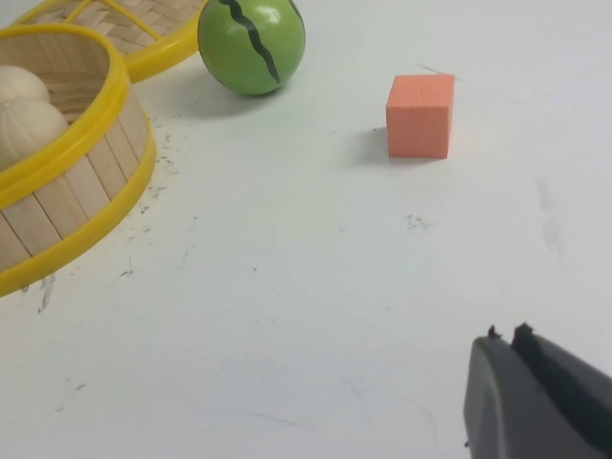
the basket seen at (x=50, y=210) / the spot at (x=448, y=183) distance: 222 millimeters
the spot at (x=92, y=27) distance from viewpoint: 488 millimeters
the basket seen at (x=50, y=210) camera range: 313 millimeters
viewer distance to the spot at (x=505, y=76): 398 millimeters
